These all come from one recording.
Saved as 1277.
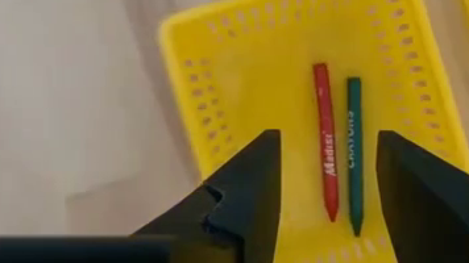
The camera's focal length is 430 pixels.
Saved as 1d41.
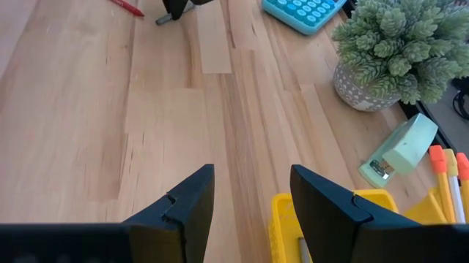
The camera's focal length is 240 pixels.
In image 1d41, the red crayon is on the left.
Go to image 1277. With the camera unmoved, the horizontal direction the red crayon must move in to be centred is left.
